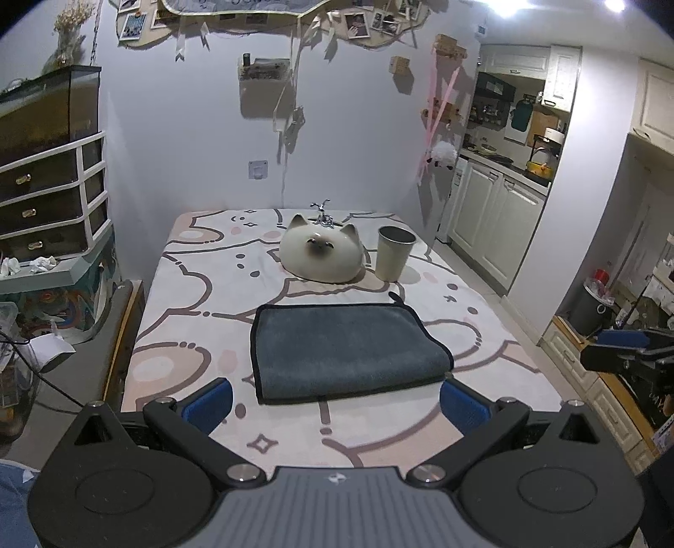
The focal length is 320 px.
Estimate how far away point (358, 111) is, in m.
0.797
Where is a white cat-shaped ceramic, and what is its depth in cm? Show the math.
Pixel: (316, 252)
Edge pixels: (280, 242), (362, 258)
Size in pixels = sqrt((362 - 280)**2 + (258 - 242)**2) = 84 px
Actual size ~ 17.1 cm
Distance from the camera = focal length * actual size / size in pixels = 320 * 17.1 / 84 = 65.1 cm
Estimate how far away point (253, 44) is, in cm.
59.6
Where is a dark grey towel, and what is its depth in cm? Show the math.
Pixel: (310, 353)
Edge pixels: (251, 354), (449, 351)
Size in pixels = sqrt((449 - 251)**2 + (354 - 351)**2) = 198 px
Actual size ~ 30.4 cm
Distance from the camera = focal length * actual size / size in pixels = 320 * 30.4 / 198 = 49.1 cm
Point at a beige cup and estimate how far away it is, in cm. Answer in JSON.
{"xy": [396, 242], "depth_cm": 61.1}
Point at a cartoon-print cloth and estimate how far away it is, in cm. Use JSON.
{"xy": [218, 269], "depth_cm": 62.9}
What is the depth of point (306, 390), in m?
0.403
